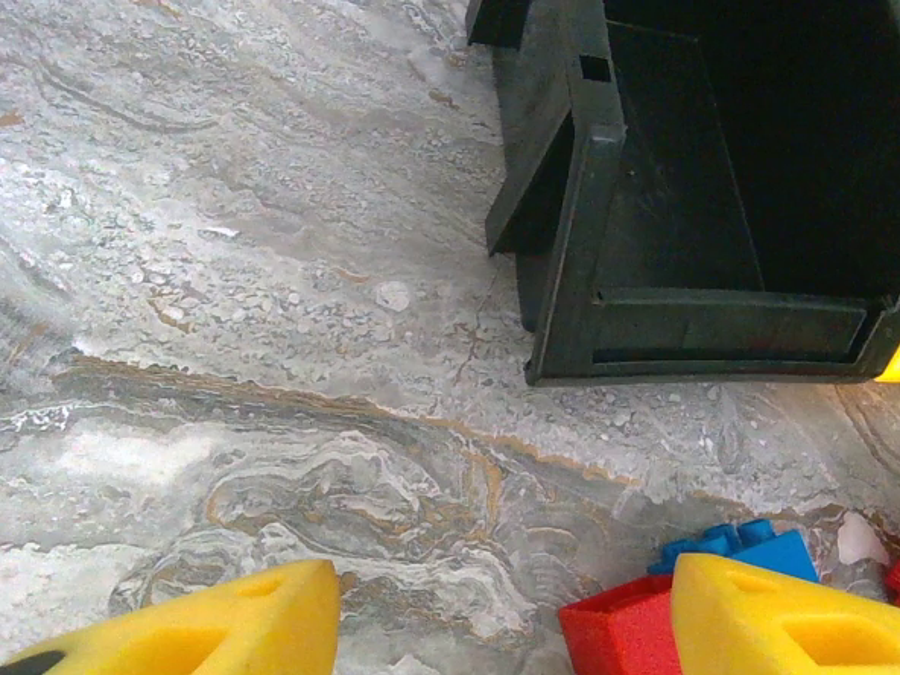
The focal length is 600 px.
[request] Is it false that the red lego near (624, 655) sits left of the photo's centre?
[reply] yes
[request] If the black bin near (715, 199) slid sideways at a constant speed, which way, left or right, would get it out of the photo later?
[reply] left
